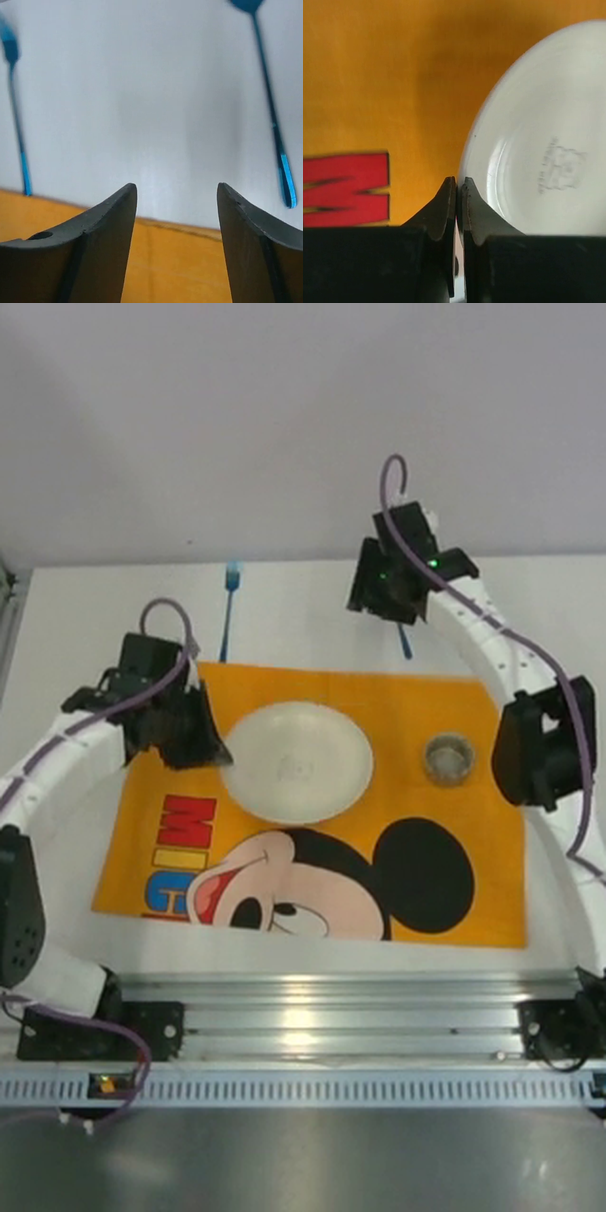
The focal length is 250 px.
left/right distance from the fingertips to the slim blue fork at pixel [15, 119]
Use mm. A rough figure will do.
left by 192 millimetres
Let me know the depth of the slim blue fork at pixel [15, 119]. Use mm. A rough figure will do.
approx. 287 millimetres
